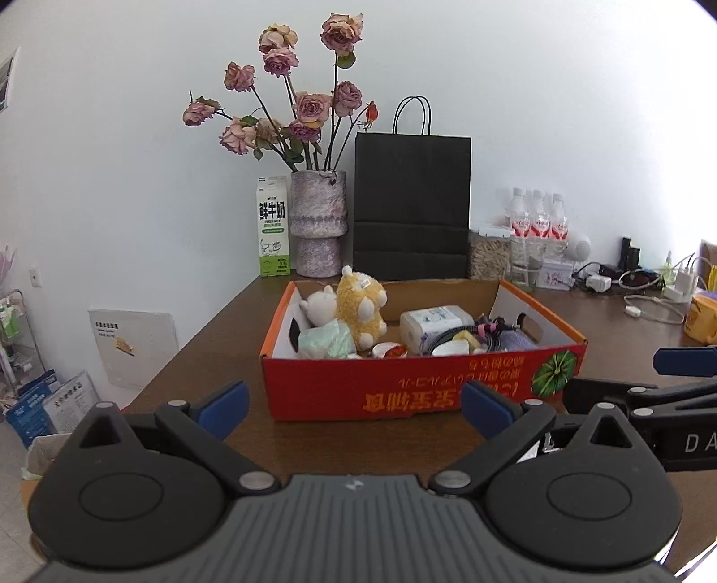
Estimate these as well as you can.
Question: narrower than 4 centimetres, the yellow plush toy?
Answer: no

Question: Which sits further from the lens, the red cardboard box or the yellow plush toy?
Answer: the yellow plush toy

Question: Measure the yellow plush toy for me, longest side. A rough figure will do.
Answer: 9 centimetres

